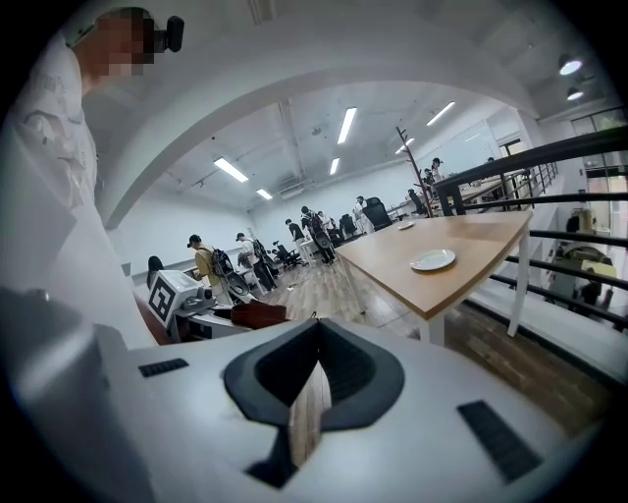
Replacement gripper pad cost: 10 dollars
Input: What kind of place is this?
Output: A large indoor workspace
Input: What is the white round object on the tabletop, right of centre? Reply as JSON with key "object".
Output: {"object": "plate"}
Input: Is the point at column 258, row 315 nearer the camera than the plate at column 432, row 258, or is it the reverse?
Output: For the point at column 258, row 315 versus the plate at column 432, row 258, closer to the camera is the point at column 258, row 315.
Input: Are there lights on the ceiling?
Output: Yes, there are.
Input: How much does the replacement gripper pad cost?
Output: 10 dollars
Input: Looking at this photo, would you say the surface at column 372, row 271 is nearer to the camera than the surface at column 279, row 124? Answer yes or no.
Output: yes
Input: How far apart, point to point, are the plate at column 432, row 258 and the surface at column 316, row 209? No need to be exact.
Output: As the crow flies, the plate at column 432, row 258 to the surface at column 316, row 209 is 488 centimetres.
